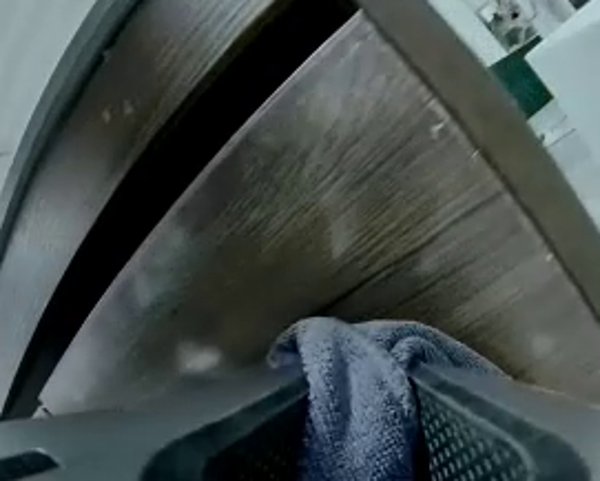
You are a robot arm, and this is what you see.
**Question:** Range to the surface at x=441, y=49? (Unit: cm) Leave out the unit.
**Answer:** 9.2

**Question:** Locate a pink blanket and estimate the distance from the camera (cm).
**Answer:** not found

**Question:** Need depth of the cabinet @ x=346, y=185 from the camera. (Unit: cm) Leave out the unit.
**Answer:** 12.0

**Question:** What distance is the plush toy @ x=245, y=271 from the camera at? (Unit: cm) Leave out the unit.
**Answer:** not found

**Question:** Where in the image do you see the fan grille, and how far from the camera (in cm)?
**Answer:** no fan grille in this image

